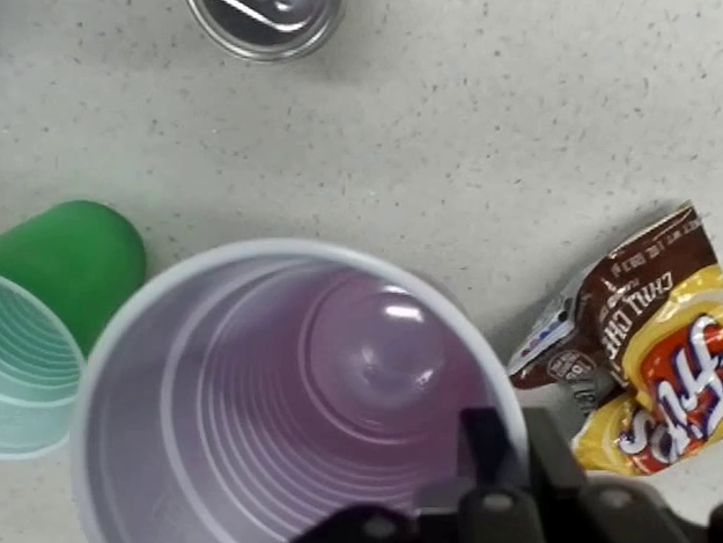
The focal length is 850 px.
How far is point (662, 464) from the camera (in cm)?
41.6
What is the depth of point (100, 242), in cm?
39.6
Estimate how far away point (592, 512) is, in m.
0.12
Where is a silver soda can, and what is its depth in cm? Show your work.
Position in the image: (267, 8)
Edge pixels: (194, 14), (341, 14)
Size in pixels = 341 - 194 = 147 px
True size ≈ 4.8 cm
Distance = focal length · true size / size in pixels = 850 · 4.8 / 147 = 27.8 cm
